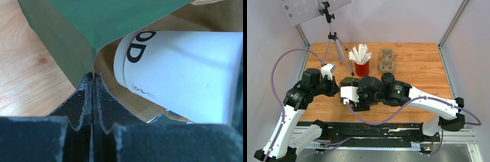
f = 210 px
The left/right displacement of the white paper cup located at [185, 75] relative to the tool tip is 67 millimeters to the right.
